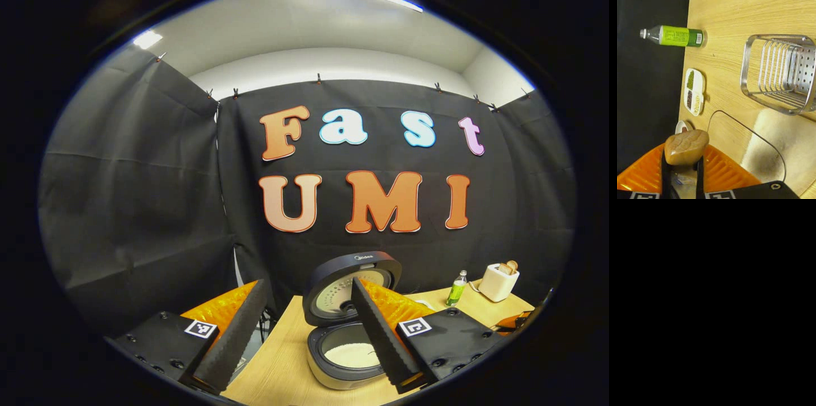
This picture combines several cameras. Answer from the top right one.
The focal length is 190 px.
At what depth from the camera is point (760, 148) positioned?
34.2 cm

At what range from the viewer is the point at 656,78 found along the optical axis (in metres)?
0.749

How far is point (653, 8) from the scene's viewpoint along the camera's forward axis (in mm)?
620

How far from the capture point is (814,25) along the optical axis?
0.686ft

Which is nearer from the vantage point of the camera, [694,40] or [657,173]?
[657,173]

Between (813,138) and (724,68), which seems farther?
(724,68)

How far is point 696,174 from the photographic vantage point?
124 millimetres

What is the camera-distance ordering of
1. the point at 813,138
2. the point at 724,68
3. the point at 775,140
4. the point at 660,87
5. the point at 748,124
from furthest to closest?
the point at 660,87, the point at 724,68, the point at 748,124, the point at 775,140, the point at 813,138

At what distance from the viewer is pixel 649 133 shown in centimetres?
84.0

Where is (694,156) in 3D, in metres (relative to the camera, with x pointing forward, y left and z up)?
(0.116, 0.013, -0.044)

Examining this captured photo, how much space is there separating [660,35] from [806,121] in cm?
42.0

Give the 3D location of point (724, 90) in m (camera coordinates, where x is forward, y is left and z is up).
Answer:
(0.475, -0.020, 0.025)

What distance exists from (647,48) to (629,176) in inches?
27.42

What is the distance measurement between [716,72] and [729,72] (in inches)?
2.72

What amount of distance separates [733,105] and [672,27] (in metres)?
0.297

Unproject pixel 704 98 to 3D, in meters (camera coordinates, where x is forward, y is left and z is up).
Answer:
(0.578, 0.037, 0.003)

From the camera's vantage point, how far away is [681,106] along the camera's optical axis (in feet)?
2.726

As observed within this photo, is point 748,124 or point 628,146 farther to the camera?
point 628,146

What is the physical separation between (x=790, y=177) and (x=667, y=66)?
0.675 m

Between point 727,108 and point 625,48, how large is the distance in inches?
19.75

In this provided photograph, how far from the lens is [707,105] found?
22.46 inches

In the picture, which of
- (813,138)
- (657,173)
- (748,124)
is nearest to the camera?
(657,173)

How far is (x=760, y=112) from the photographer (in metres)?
0.341
